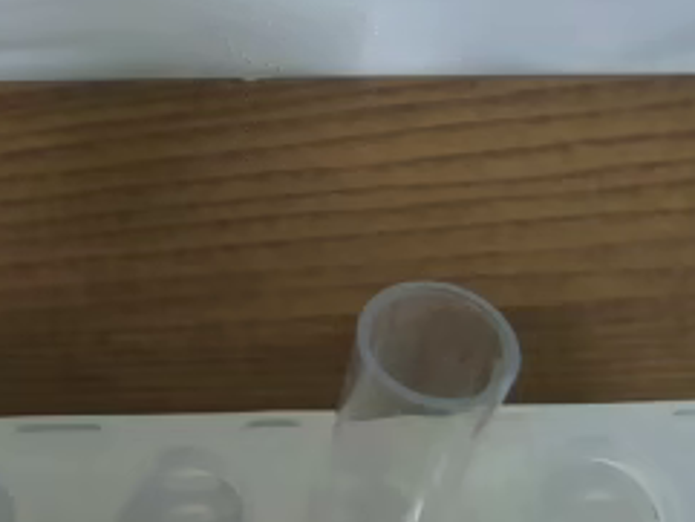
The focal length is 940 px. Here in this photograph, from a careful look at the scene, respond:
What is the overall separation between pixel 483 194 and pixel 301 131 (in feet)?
0.179

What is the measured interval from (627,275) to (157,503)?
176 millimetres

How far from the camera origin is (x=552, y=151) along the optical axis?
0.935ft

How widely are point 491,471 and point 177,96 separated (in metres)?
0.178

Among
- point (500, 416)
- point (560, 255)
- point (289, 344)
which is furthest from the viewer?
point (560, 255)

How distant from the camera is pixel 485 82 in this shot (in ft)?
0.972

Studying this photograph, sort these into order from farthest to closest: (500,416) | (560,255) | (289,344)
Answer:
1. (560,255)
2. (289,344)
3. (500,416)

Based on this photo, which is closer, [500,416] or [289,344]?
[500,416]

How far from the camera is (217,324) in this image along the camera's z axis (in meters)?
0.240

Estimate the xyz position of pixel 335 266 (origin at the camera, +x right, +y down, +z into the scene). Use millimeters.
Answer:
(-4, 2, 255)

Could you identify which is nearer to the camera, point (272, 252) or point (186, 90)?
point (272, 252)

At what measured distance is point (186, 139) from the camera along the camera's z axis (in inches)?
10.64

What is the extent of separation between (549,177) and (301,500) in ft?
0.570

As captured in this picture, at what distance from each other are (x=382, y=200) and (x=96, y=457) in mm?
156

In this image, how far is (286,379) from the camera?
0.771 ft

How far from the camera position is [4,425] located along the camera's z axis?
0.410 ft

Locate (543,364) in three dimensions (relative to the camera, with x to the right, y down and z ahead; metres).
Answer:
(0.048, 0.027, 0.248)

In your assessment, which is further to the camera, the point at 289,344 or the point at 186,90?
the point at 186,90

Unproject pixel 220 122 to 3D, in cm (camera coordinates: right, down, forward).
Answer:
(-3.8, -4.0, 27.5)

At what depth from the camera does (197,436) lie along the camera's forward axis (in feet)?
0.425

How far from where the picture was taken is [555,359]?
250 millimetres

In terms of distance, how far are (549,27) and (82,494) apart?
0.697 feet

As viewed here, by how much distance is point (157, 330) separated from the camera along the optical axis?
236 millimetres
